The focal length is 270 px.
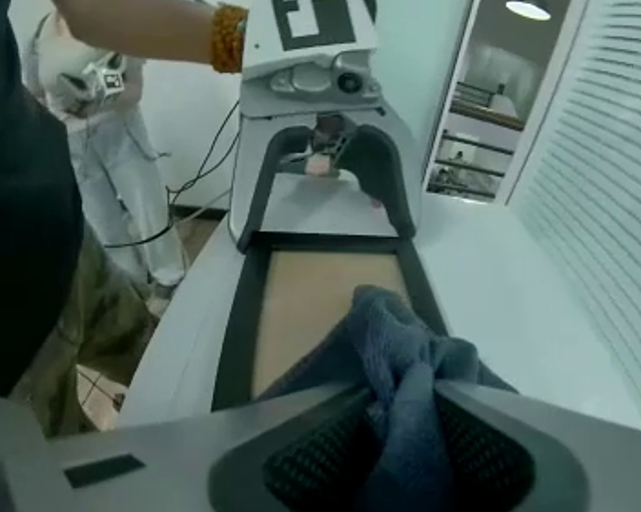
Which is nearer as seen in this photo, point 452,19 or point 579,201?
point 579,201

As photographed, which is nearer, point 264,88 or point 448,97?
point 264,88

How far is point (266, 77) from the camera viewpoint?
174 mm

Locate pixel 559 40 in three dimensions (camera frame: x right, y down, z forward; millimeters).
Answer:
(442, -447, 314)

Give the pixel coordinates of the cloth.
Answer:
(397, 392)

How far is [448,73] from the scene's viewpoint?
110.2 centimetres

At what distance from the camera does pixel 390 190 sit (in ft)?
0.685

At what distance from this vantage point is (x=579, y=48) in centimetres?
28.0

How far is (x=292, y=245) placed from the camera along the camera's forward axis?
19.5 cm

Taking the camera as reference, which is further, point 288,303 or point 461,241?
point 461,241

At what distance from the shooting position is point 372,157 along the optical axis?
0.710 feet

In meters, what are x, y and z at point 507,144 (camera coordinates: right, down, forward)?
(1.392, -0.883, 1.671)

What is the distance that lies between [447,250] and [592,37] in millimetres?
557

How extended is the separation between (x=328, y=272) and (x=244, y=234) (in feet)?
0.198

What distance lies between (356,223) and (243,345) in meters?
0.138

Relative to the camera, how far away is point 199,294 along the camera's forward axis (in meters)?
0.175

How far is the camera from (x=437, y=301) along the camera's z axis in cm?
17.0

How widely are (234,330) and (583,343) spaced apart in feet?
0.758
